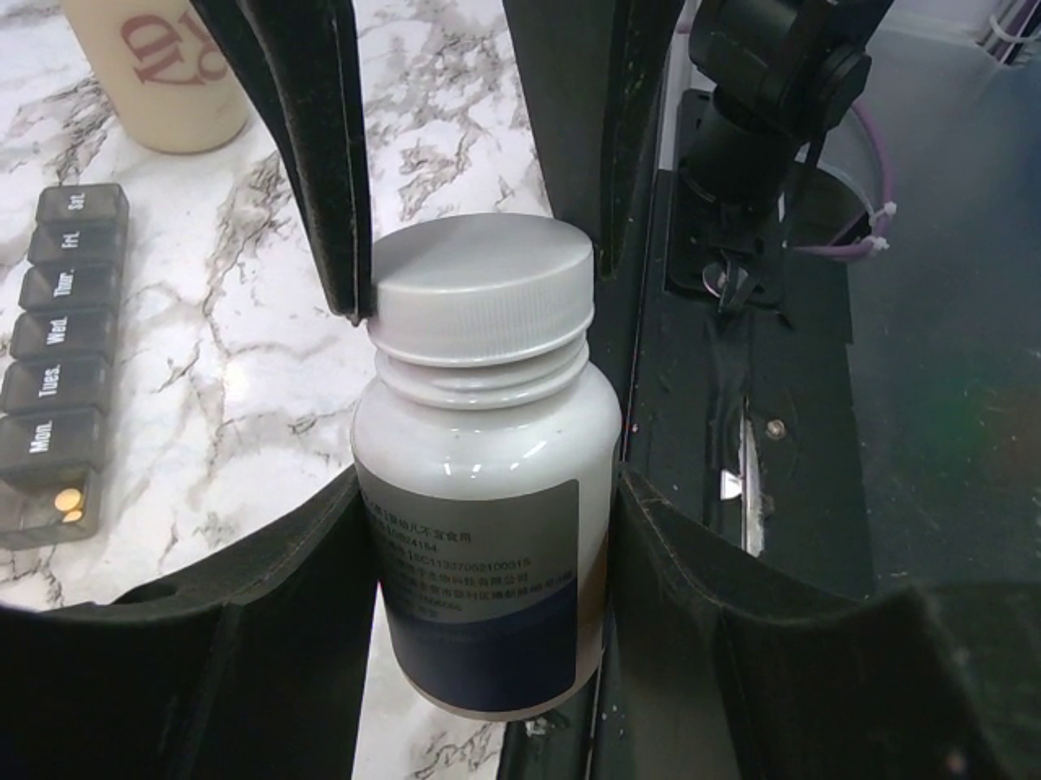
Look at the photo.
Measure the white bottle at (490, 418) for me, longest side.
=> About 9.8 cm
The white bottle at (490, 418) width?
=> About 4.5 cm
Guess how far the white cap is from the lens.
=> About 9.1 cm
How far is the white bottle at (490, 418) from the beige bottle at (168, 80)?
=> About 36.2 cm
